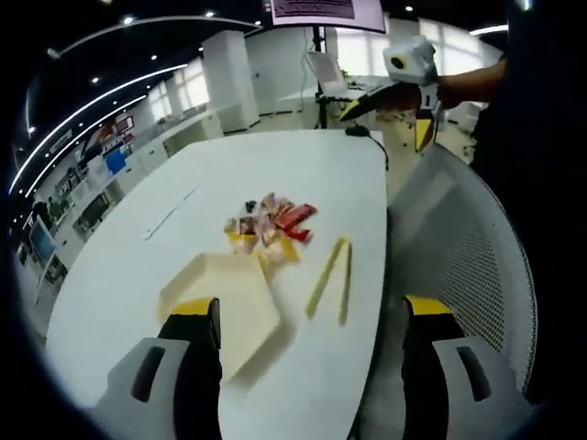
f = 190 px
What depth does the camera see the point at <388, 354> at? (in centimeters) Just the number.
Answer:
19.2
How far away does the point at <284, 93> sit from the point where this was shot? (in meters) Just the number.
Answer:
4.015
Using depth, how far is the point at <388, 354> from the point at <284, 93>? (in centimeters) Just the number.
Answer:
504.5
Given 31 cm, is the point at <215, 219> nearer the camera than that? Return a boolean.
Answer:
false
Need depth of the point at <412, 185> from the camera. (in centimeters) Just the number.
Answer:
32.7
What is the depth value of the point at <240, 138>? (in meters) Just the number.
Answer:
0.895
